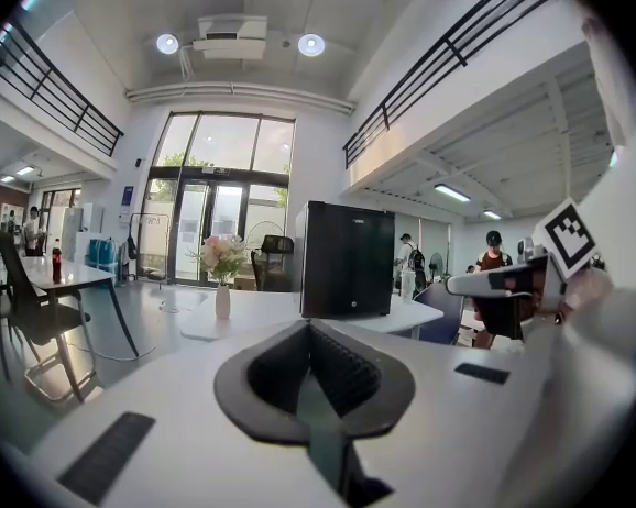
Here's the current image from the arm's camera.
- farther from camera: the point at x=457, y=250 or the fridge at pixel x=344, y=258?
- The point at x=457, y=250.
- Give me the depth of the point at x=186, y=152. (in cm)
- 284.7 cm.
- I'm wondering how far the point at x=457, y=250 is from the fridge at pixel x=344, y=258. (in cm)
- 714.5 cm.
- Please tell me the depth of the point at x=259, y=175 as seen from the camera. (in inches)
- 136.7 in.
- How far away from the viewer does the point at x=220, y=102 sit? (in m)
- 2.771 m.
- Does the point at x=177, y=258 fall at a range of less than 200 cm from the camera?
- No.
